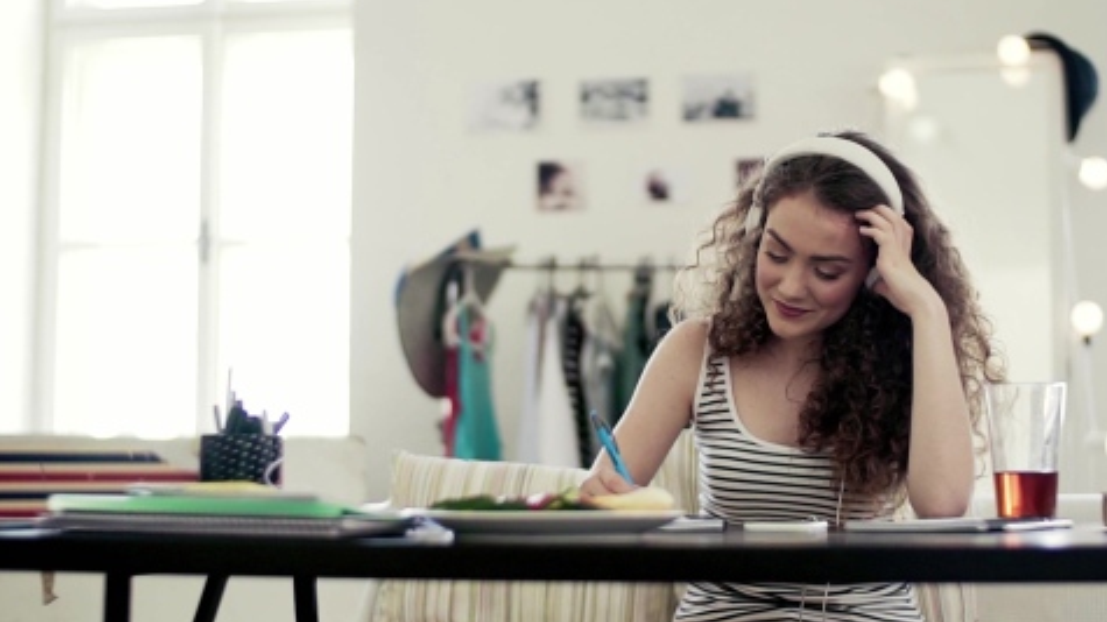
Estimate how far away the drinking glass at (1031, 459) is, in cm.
154.9
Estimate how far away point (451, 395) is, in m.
4.340
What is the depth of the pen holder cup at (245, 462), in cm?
144.4
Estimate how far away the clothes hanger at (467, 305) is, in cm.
437.5
